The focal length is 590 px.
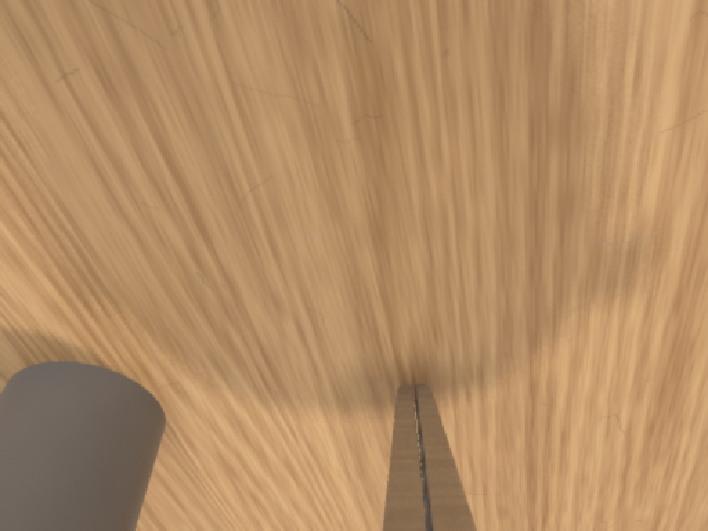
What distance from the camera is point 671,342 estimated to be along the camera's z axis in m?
0.117

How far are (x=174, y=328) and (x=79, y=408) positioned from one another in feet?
0.079

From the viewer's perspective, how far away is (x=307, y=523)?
0.168 meters

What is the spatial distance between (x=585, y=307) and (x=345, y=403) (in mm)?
55

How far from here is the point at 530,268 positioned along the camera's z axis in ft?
0.345

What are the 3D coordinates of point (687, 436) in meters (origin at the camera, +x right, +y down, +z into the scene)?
(0.078, 0.040, 0.138)

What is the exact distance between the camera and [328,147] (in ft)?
0.294

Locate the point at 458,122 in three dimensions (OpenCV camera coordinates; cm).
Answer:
(1.5, -2.1, 8.7)

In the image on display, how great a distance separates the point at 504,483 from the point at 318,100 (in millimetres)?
114

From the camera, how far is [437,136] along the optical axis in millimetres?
88

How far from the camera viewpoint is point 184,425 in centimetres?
13.7

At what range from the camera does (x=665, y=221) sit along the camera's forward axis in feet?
0.322

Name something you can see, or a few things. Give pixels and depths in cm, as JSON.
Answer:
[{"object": "cylinder", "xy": [75, 448], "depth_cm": 10.9}]

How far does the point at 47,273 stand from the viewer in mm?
106
